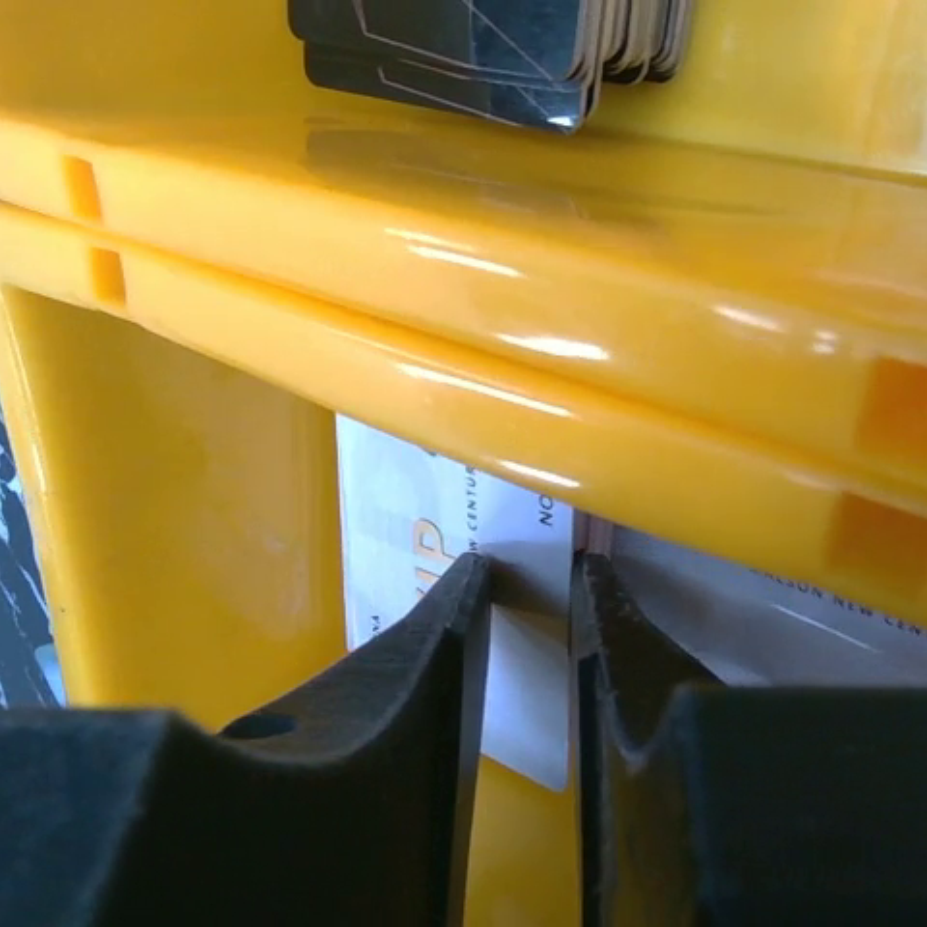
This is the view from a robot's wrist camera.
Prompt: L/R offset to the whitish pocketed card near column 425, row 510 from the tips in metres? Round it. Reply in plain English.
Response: Just about 0.02 metres left.

